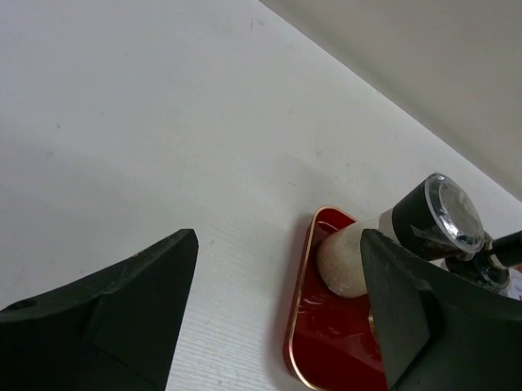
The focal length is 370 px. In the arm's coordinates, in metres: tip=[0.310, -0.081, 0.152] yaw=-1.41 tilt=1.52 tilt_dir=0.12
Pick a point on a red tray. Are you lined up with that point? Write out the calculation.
Red tray: pixel (330, 347)
Spot straight below the gripper: (160, 322)
Error right in the picture ~ 0.143 m
Error up in the picture ~ 0.003 m
Picture right, in the arm's axes = (cos(yaw), sin(yaw)) = (cos(-1.41), sin(-1.41)) = (0.160, -0.987)
Picture up, in the arm's axes = (-sin(yaw), cos(yaw)) = (0.987, 0.160)
Move = error right * picture right + error up * picture up = 0.143 * (0.160, -0.987) + 0.003 * (0.987, 0.160) = (0.026, -0.141) m
New position = tip + move = (0.310, -0.081) + (0.026, -0.141) = (0.336, -0.222) m
Length of the move = sqrt(0.026**2 + (-0.141)**2) = 0.143 m
Lined up (within 0.02 m)? 0.143 >= 0.02, so no
